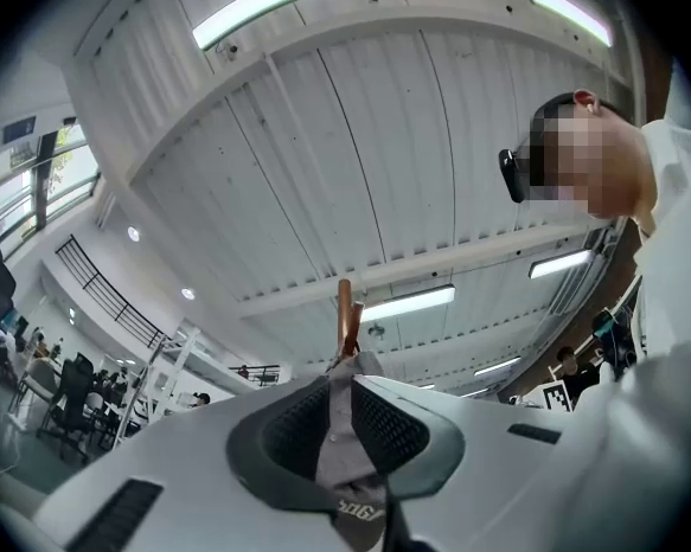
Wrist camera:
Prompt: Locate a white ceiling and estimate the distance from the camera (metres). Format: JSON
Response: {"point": [350, 135], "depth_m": 1.1}

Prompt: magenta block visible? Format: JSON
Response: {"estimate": false}

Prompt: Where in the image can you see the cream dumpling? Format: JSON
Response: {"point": null}

